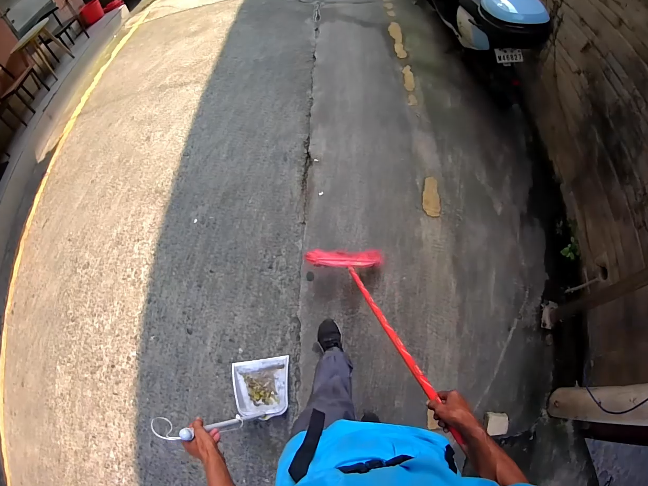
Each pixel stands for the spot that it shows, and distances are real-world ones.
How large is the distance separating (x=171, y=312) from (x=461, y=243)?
59.28 inches

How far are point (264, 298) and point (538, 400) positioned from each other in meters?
1.44

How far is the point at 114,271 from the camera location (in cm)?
158.5

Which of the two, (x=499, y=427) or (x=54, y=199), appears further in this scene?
(x=54, y=199)

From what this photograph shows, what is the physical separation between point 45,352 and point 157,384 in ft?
3.13

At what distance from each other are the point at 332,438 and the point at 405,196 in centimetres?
129.8

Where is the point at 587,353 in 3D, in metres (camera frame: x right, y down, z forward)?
(1.276, 0.532, 1.093)

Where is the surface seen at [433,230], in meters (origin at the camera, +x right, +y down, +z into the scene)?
(0.541, -0.060, 1.536)

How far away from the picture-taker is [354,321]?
141.6 centimetres

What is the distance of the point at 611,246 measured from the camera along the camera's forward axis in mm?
996

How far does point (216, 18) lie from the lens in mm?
2512

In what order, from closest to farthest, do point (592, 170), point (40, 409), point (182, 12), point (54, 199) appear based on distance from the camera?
point (592, 170) → point (40, 409) → point (54, 199) → point (182, 12)

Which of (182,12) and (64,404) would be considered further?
(182,12)

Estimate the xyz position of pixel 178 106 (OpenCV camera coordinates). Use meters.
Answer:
(-1.055, -0.996, 2.033)

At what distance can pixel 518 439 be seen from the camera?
1102 mm

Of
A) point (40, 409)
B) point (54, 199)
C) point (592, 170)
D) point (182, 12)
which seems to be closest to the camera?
point (592, 170)

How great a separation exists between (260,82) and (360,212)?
1.23m

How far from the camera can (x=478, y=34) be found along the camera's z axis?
4.582ft

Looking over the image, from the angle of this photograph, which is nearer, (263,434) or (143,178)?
(263,434)

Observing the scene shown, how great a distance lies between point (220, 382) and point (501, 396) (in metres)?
1.28

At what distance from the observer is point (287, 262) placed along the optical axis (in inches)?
61.10

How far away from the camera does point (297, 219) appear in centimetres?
160.5

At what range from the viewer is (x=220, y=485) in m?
0.45
